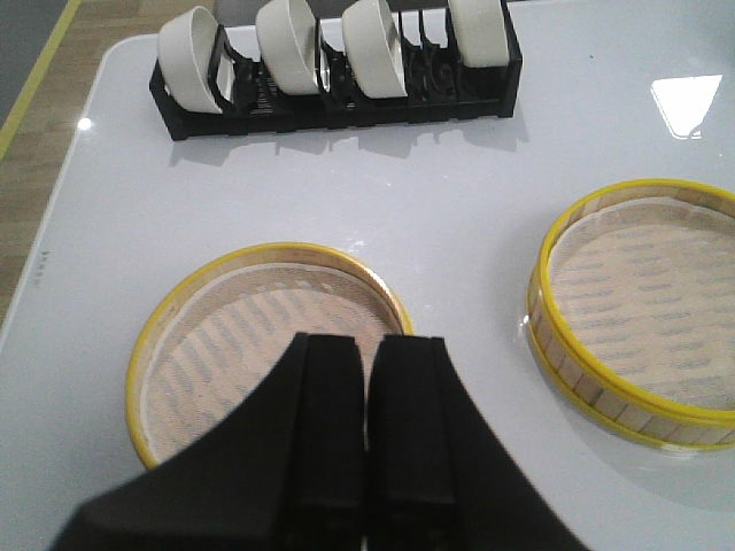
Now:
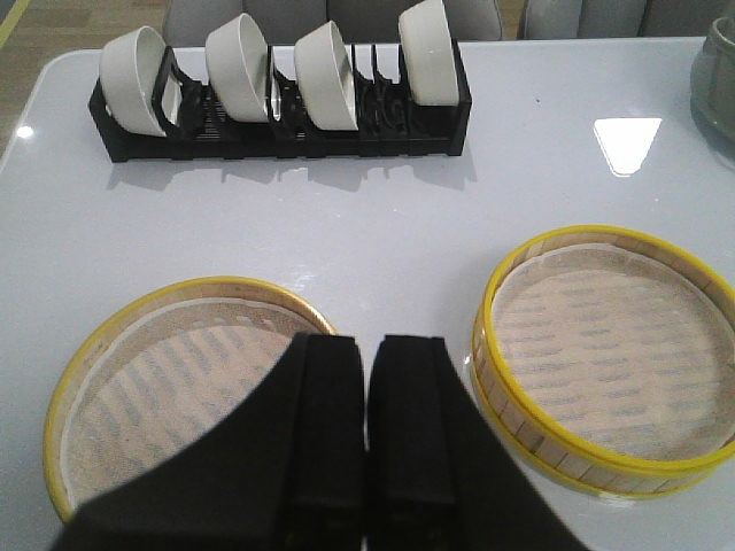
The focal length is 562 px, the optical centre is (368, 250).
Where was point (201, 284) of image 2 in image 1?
[262, 250]
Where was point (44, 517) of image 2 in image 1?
[130, 462]
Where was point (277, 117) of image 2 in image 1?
[327, 88]
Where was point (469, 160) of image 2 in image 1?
[520, 120]
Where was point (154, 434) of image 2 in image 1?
[224, 390]
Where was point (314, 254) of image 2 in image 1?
[367, 220]
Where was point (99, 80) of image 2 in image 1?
[157, 62]
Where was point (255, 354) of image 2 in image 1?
[315, 315]
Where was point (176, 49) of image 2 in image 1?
[227, 28]
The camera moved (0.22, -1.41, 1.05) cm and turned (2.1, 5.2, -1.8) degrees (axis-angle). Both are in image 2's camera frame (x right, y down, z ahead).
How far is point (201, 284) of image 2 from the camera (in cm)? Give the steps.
In image 1: (262, 250)
Lens distortion: small
Without the rotation = (262, 250) rotated by (-2.1, -5.2, 1.8) degrees = (208, 267)
Parallax in y = 267 − 284 = -17 px
Pixels from centre = 267 − 250 = 17 px
Depth = (focal length × move down − pixels from centre × move ahead) ÷ parallax = (562 × (-1.41) − 17 × 1.05) ÷ (-17) = (-792.42 − 17.85) ÷ (-17) = -810.27 ÷ (-17) = 47.7 cm
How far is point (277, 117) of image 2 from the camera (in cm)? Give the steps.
In image 1: (327, 88)
Lens distortion: small
Without the rotation = (327, 88) rotated by (-2.1, -5.2, 1.8) degrees = (281, 107)
Parallax in y = 107 − 117 = -10 px
Pixels from centre = 107 − 250 = -143 px
Depth = (focal length × move down − pixels from centre × move ahead) ÷ parallax = (562 × (-1.41) − (-143) × 1.05) ÷ (-10) = (-792.42 − (-150.15)) ÷ (-10) = -642.27 ÷ (-10) = 64.2 cm
